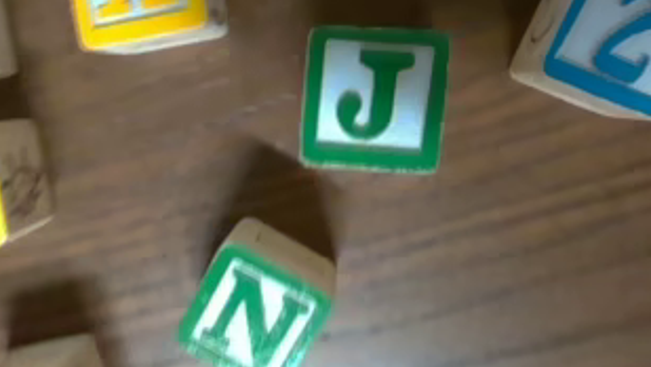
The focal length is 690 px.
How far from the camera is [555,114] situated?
183mm

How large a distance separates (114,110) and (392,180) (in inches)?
3.06

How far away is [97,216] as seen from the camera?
18.8 centimetres

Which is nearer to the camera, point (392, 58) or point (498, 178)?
point (392, 58)

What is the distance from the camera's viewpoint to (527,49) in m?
0.169

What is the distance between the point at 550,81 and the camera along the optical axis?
157 millimetres

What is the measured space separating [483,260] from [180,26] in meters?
0.099

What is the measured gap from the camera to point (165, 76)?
0.183 m

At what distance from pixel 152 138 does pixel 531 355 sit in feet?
0.389

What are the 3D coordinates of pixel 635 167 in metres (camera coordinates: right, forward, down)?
(0.076, 0.184, -0.003)

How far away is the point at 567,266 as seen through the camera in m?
0.188

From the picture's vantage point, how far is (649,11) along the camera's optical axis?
150mm

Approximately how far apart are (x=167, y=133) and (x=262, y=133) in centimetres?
2.6

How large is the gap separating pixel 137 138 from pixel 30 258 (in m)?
0.049

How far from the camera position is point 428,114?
153 mm

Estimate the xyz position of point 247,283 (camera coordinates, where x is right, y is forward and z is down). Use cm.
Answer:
(-1.9, 15.9, 2.3)

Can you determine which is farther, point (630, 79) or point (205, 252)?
point (205, 252)

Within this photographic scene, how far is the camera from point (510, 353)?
19.1 cm

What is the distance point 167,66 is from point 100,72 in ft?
0.063

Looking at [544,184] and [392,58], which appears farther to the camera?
[544,184]

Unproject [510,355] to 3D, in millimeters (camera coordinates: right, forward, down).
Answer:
(49, 191, 47)
